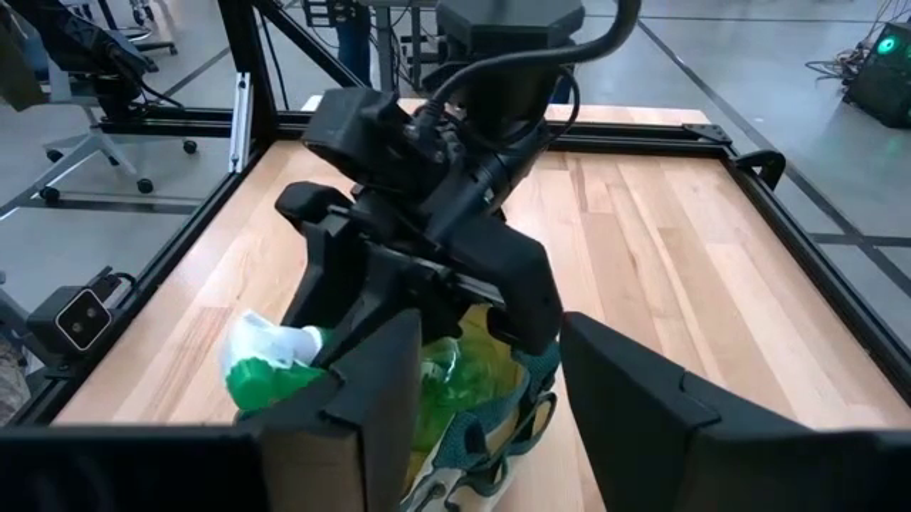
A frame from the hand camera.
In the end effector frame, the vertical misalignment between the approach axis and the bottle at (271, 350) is 4.5 cm down.
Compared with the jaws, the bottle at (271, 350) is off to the left.
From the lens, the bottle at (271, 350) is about 18.5 cm away.
